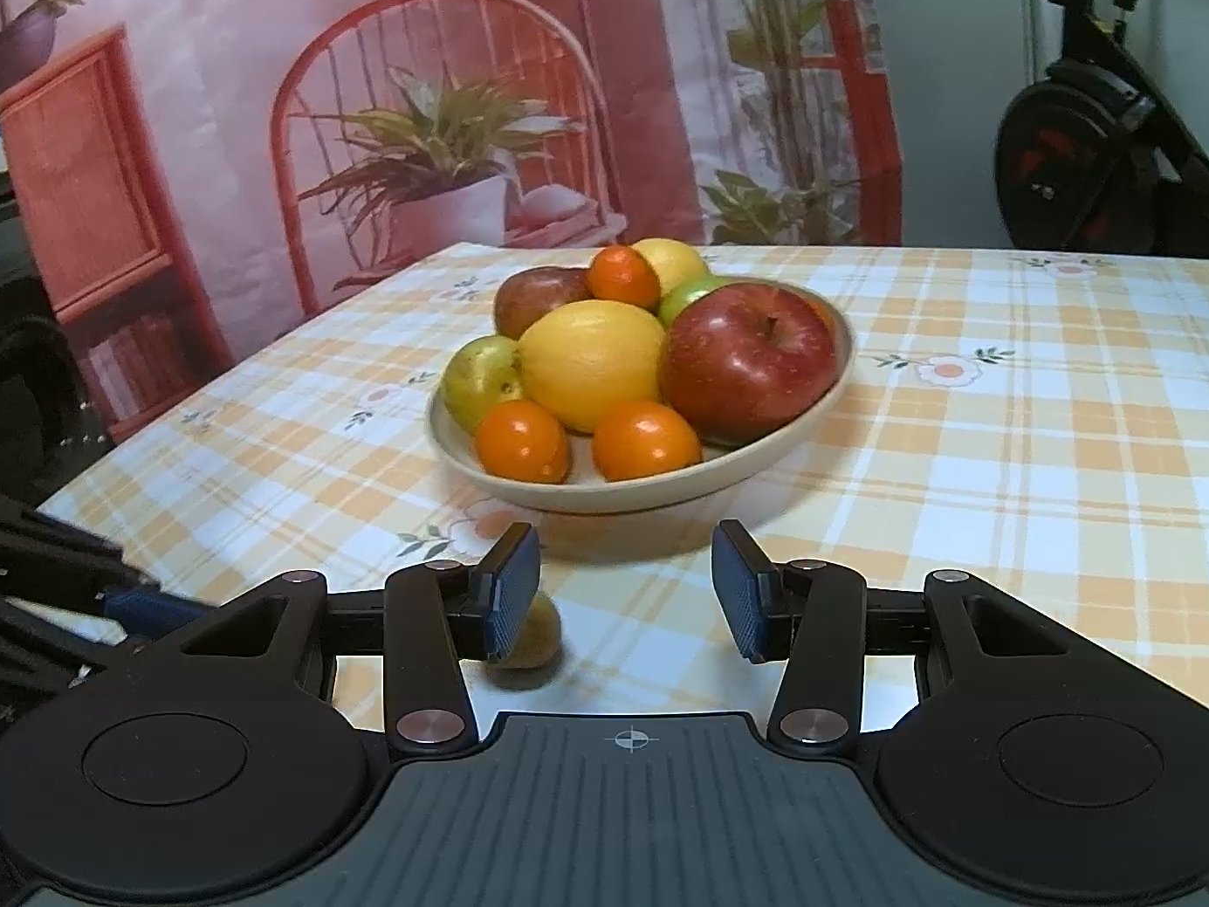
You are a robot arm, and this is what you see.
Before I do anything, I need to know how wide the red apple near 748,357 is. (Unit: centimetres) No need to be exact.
It measures about 6cm.

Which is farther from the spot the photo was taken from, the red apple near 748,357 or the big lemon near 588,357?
The more distant is the big lemon.

